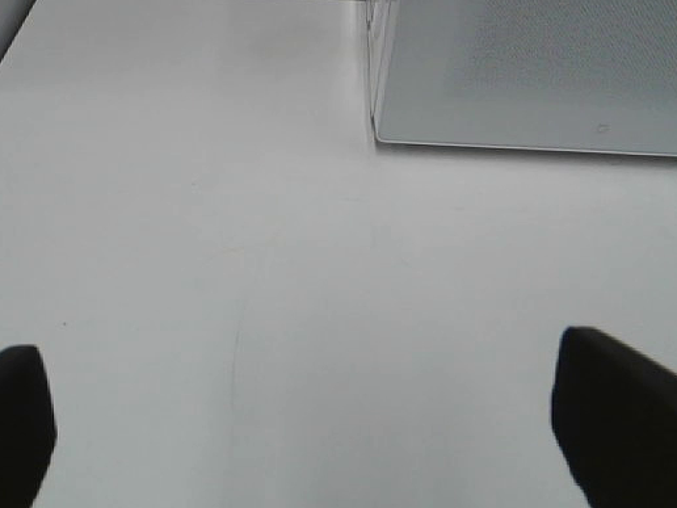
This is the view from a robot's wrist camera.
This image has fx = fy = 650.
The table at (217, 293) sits 17.7 in from the camera.
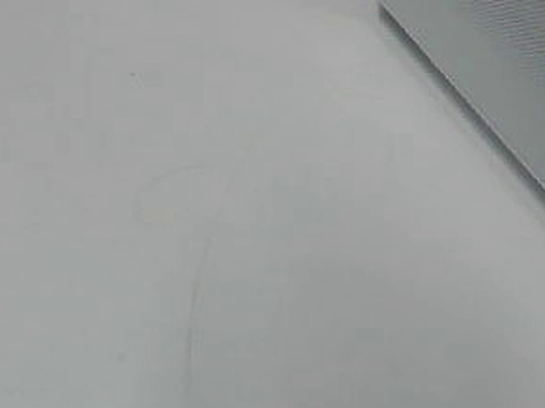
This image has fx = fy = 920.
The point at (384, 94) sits 20.0 in from the camera.
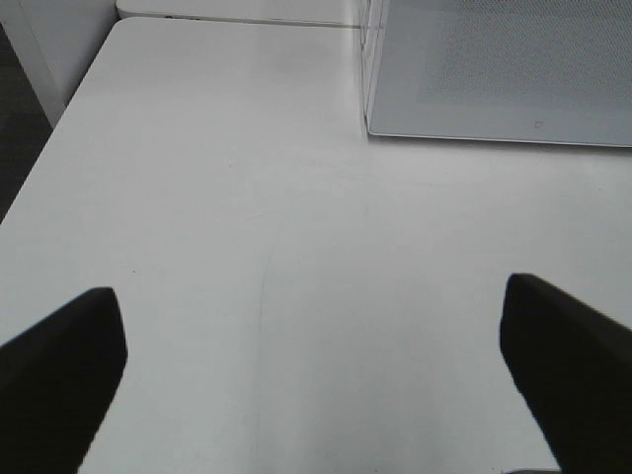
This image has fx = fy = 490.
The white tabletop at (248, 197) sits 19.5 in from the camera.
